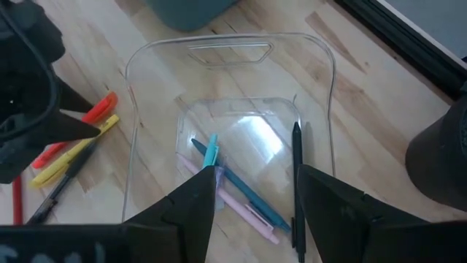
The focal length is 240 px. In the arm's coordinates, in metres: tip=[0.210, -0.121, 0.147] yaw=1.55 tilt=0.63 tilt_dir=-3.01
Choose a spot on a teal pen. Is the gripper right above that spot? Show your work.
Teal pen: pixel (265, 209)
Going straight down, the gripper lands at: (260, 187)
Error right in the image ~ 0.005 m
Error up in the image ~ -0.023 m
Image right, in the arm's axes = (cos(yaw), sin(yaw)) = (cos(1.55), sin(1.55)) = (0.021, 1.000)
Image up, in the arm's axes = (-sin(yaw), cos(yaw)) = (-1.000, 0.021)
Move = error right * image right + error up * image up = 0.005 * (0.021, 1.000) + (-0.023) * (-1.000, 0.021) = (0.023, 0.005) m
New position = tip + move = (0.210, -0.121) + (0.023, 0.005) = (0.233, -0.116) m
Distance to move = sqrt(0.023**2 + 0.005**2) = 0.024 m
Lined up (within 0.02 m)? 0.024 >= 0.02, so no
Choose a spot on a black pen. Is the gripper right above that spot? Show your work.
Black pen: pixel (39, 216)
Going straight down, the gripper lands at: (260, 187)
Error right in the image ~ -0.263 m
Error up in the image ~ -0.034 m
Image right, in the arm's axes = (cos(yaw), sin(yaw)) = (cos(1.55), sin(1.55)) = (0.021, 1.000)
Image up, in the arm's axes = (-sin(yaw), cos(yaw)) = (-1.000, 0.021)
Move = error right * image right + error up * image up = -0.263 * (0.021, 1.000) + (-0.034) * (-1.000, 0.021) = (0.028, -0.264) m
New position = tip + move = (0.210, -0.121) + (0.028, -0.264) = (0.238, -0.385) m
Distance to move = sqrt(0.028**2 + (-0.264)**2) = 0.265 m
Lined up (within 0.02 m)? 0.265 >= 0.02, so no
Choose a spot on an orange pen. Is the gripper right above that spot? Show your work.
Orange pen: pixel (101, 109)
Going straight down, the gripper lands at: (260, 187)
Error right in the image ~ -0.203 m
Error up in the image ~ 0.098 m
Image right, in the arm's axes = (cos(yaw), sin(yaw)) = (cos(1.55), sin(1.55)) = (0.021, 1.000)
Image up, in the arm's axes = (-sin(yaw), cos(yaw)) = (-1.000, 0.021)
Move = error right * image right + error up * image up = -0.203 * (0.021, 1.000) + 0.098 * (-1.000, 0.021) = (-0.102, -0.201) m
New position = tip + move = (0.210, -0.121) + (-0.102, -0.201) = (0.108, -0.322) m
Distance to move = sqrt((-0.102)**2 + (-0.201)**2) = 0.225 m
Lined up (within 0.02 m)? 0.225 >= 0.02, so no
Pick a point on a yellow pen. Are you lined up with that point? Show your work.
Yellow pen: pixel (54, 171)
Going straight down, the gripper lands at: (260, 187)
Error right in the image ~ -0.250 m
Error up in the image ~ 0.019 m
Image right, in the arm's axes = (cos(yaw), sin(yaw)) = (cos(1.55), sin(1.55)) = (0.021, 1.000)
Image up, in the arm's axes = (-sin(yaw), cos(yaw)) = (-1.000, 0.021)
Move = error right * image right + error up * image up = -0.250 * (0.021, 1.000) + 0.019 * (-1.000, 0.021) = (-0.024, -0.250) m
New position = tip + move = (0.210, -0.121) + (-0.024, -0.250) = (0.186, -0.371) m
Distance to move = sqrt((-0.024)**2 + (-0.250)**2) = 0.251 m
Lined up (within 0.02 m)? 0.251 >= 0.02, so no
